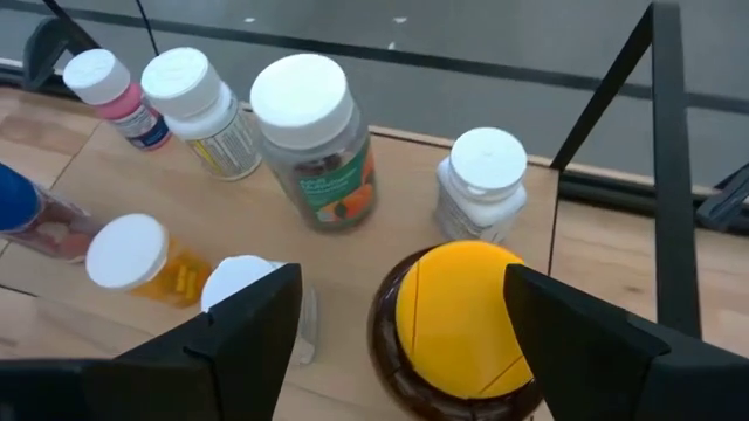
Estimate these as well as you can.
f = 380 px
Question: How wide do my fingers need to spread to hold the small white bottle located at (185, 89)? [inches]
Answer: 2

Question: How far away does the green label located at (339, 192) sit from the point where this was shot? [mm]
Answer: 227

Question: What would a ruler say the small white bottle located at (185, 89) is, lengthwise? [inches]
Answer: 4

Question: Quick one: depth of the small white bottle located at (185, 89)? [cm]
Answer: 23

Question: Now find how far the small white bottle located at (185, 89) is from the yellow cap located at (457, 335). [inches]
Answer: 9

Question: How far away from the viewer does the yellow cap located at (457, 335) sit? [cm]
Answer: 11

